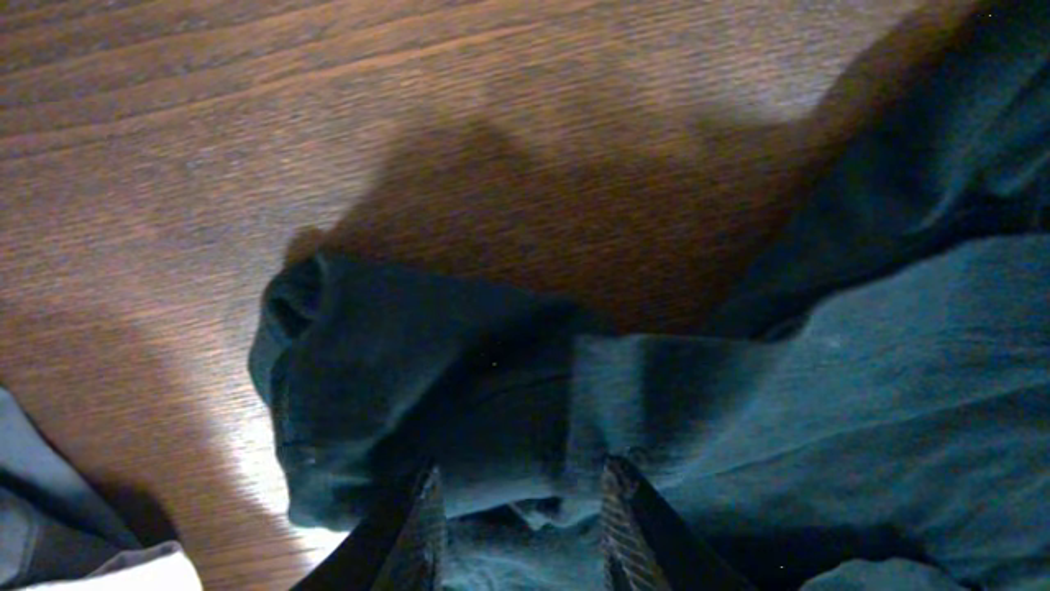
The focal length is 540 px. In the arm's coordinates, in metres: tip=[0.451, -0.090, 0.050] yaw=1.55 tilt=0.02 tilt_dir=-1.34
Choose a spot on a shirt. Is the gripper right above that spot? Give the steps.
Shirt: pixel (491, 394)
Where the gripper would land: (527, 363)
Offset right in the image ~ -0.009 m
Offset up in the image ~ -0.007 m
Image right, in the arm's axes = (cos(yaw), sin(yaw)) = (cos(1.55), sin(1.55)) = (0.021, 1.000)
Image up, in the arm's axes = (-sin(yaw), cos(yaw)) = (-1.000, 0.021)
Move = offset right * image right + offset up * image up = -0.009 * (0.021, 1.000) + (-0.007) * (-1.000, 0.021) = (0.007, -0.009) m
Target = tip + move = (0.451, -0.090) + (0.007, -0.009) = (0.458, -0.099) m
Length of the move = sqrt(0.007**2 + (-0.009)**2) = 0.011 m
Lined up (within 0.02 m)? 0.011 < 0.02, so yes
